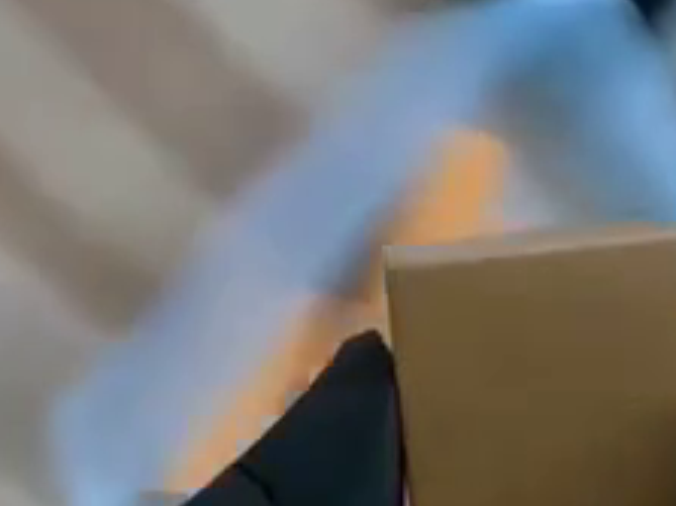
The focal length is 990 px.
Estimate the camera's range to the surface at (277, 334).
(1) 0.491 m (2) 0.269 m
2
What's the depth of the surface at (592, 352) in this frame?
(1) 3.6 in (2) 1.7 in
1
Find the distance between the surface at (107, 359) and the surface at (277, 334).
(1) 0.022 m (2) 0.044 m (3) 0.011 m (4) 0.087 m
2
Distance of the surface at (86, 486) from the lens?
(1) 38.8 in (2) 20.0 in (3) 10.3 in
3
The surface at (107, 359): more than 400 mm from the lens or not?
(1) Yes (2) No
2
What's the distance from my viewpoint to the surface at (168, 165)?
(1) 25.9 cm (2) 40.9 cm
1
